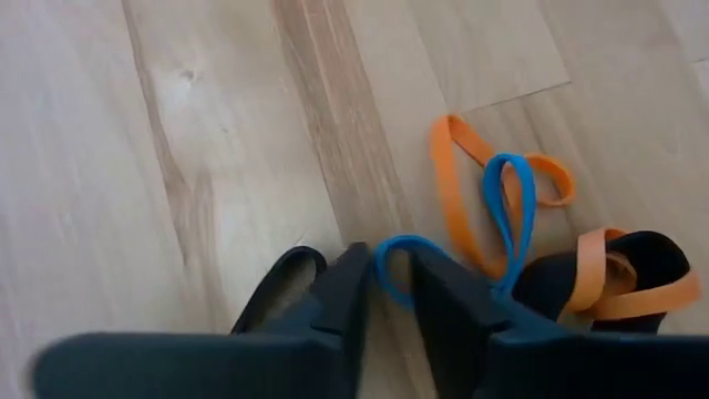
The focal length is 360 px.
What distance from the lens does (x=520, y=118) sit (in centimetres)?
12.2

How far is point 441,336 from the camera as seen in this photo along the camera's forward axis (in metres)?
0.080

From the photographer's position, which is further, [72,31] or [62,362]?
[72,31]

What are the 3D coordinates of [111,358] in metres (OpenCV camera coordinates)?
(-0.024, 0.015, 0.035)

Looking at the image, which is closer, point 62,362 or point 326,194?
point 62,362

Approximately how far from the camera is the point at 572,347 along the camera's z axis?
0.128 feet

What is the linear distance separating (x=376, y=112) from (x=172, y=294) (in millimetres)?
84

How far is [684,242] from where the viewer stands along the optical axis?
11.8 cm

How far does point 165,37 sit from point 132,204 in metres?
0.056

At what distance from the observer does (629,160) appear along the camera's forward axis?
12.2cm

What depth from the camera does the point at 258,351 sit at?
34 millimetres

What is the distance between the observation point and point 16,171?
107 millimetres

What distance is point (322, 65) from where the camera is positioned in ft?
0.392

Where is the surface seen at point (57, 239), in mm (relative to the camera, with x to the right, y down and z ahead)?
(-88, 11, 104)

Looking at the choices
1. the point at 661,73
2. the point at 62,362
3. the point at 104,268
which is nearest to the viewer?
the point at 62,362

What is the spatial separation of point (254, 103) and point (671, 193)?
0.471 ft

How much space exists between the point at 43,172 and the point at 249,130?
0.063m

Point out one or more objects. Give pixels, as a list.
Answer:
- black band (654, 261)
- blue rubber band (401, 254)
